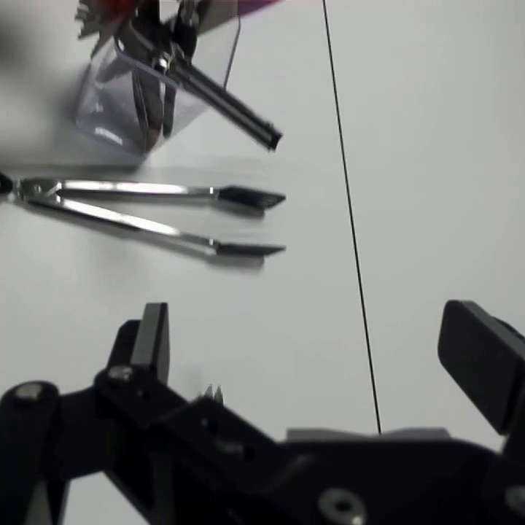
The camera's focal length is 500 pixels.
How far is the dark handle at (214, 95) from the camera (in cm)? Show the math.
Physical size: about 10.8 cm
Endpoints: (169, 62), (278, 142)
Apparent size = sqrt((278 - 169)^2 + (142 - 62)^2) = 135 px
Distance = focal length * physical size / apparent size = 500 * 10.8 / 135 = 40.0 cm
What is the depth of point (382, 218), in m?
0.76
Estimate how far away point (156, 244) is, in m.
0.57
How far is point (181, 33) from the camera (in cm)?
44.0
